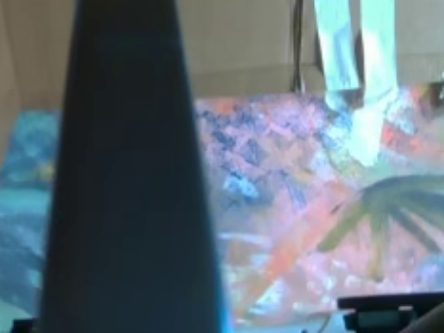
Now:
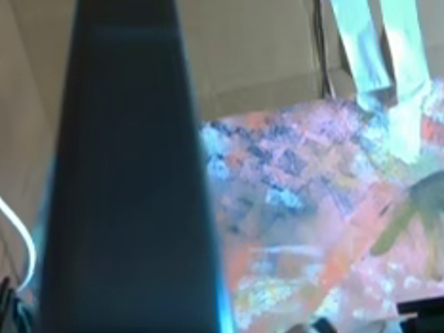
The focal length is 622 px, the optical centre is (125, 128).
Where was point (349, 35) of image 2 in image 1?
[326, 33]
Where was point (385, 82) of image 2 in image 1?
[354, 84]
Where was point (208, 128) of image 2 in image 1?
hidden
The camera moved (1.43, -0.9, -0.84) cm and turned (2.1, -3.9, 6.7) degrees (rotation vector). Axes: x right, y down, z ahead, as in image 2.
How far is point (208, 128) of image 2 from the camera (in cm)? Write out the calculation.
Match in image 1: hidden, so can't triangulate
Depth by eye: about 101.9 cm
